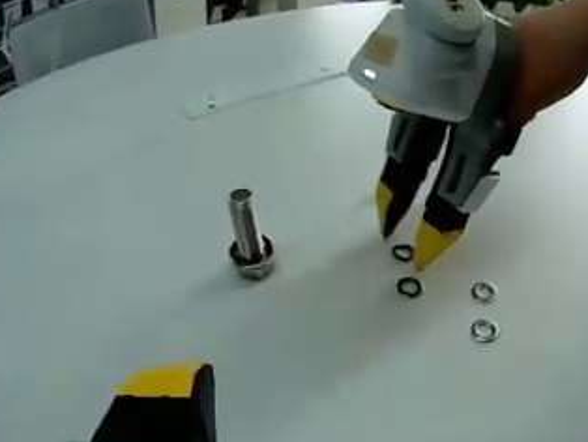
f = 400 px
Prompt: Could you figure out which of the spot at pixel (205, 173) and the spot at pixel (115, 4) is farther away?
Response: the spot at pixel (115, 4)

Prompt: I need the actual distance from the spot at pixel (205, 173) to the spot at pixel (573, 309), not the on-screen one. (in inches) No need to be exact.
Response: 14 in

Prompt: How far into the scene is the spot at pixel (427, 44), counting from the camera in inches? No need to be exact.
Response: 6 in

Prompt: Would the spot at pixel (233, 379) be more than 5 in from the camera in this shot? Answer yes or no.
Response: yes

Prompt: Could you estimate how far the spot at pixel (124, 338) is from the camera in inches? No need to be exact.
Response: 10 in

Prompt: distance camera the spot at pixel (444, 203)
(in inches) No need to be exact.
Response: 10 in

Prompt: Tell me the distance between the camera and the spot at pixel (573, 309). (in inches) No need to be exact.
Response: 9 in

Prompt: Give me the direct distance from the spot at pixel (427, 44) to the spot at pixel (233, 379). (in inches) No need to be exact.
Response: 8 in

